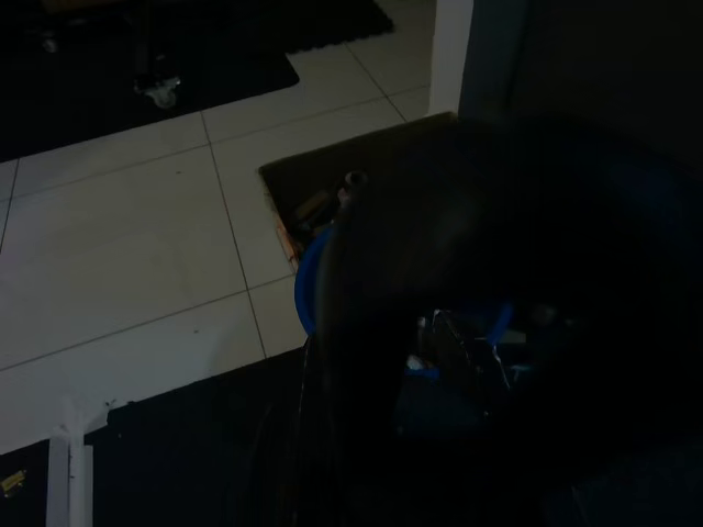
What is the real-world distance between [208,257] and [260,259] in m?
0.12

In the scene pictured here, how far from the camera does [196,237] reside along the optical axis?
3.337 ft

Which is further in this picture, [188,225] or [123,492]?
[188,225]

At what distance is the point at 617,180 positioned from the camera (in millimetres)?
84

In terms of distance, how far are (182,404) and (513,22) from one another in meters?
0.92

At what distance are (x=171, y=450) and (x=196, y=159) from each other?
758 mm

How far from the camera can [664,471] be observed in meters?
0.66

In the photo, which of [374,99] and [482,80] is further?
[374,99]

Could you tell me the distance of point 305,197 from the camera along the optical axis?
3.219 ft

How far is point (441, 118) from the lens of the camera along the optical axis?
0.95 meters

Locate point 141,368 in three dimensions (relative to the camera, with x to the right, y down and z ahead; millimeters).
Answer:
(-398, 190, 829)

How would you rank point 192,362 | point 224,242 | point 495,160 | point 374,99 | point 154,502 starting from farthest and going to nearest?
point 374,99 → point 224,242 → point 192,362 → point 154,502 → point 495,160

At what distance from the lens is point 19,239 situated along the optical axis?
104.5cm

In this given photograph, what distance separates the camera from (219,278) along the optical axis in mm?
944

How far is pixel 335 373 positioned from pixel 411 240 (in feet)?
0.09

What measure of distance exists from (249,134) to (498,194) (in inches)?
49.68

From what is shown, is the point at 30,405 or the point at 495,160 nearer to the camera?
the point at 495,160

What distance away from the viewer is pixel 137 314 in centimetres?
90.2

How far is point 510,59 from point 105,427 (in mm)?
1016

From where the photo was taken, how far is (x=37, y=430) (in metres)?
0.77

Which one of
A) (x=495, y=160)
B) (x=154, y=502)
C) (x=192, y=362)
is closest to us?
(x=495, y=160)

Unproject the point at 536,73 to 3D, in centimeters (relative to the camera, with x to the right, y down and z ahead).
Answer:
(34.6, -36.9, 84.0)

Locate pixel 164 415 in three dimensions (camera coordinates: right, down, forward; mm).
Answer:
(-327, 256, 763)
